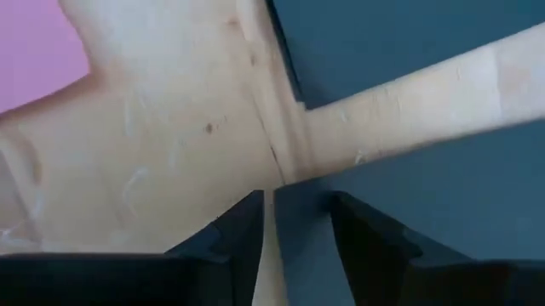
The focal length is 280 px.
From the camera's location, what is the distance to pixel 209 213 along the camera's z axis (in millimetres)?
107

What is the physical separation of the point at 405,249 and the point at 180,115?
8.4 centimetres

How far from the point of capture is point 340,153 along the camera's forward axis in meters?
0.123

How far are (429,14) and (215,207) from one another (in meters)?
0.134

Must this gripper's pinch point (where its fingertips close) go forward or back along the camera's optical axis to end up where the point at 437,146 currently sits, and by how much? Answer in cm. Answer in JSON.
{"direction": "forward", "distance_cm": 2.6}

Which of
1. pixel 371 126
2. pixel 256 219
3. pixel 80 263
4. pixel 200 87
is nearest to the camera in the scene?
pixel 80 263

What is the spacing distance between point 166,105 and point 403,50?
0.108m

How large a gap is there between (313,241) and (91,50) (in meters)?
0.111

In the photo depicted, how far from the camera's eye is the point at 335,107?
12.0 cm

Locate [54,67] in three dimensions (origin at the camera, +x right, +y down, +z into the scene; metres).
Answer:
(-0.072, -0.029, 0.089)

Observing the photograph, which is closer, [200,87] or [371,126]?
[200,87]

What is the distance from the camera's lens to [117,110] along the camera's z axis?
95 mm

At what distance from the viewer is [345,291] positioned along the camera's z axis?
5.01 inches

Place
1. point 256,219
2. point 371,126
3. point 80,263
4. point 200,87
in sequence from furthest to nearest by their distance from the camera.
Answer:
point 371,126 → point 200,87 → point 256,219 → point 80,263

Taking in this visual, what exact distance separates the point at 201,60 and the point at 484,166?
0.148 metres

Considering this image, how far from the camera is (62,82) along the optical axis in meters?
0.090

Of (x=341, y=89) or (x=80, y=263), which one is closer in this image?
(x=80, y=263)

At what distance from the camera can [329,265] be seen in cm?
12.4

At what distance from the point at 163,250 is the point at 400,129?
11.6 cm

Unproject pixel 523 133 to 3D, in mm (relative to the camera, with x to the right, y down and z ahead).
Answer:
(135, -12, 148)

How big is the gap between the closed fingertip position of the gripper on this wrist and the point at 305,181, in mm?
12

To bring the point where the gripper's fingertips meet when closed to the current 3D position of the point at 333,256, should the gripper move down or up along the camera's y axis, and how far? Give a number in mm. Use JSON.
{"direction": "down", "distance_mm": 26}

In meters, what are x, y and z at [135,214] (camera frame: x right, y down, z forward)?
(-0.050, 0.021, 0.099)

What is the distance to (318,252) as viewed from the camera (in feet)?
0.400

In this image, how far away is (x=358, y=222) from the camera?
8.0 centimetres

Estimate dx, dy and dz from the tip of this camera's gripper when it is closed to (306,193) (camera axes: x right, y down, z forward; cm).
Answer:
(0.3, -0.3, 0.8)

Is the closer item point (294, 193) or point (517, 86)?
point (294, 193)
